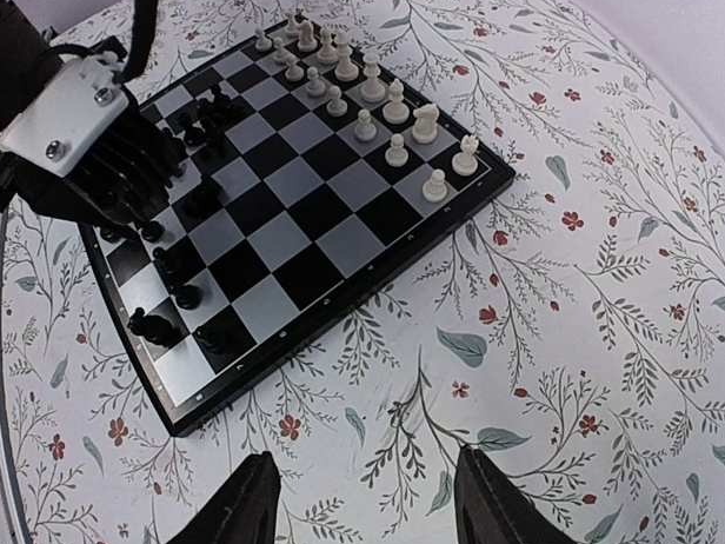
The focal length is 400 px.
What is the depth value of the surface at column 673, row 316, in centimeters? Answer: 23.0
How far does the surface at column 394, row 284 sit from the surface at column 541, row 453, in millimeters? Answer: 140
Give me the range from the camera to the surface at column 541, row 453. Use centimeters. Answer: 20.6
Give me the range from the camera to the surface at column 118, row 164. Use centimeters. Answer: 10.7
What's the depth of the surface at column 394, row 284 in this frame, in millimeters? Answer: 253
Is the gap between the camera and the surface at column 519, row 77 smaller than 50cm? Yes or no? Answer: yes
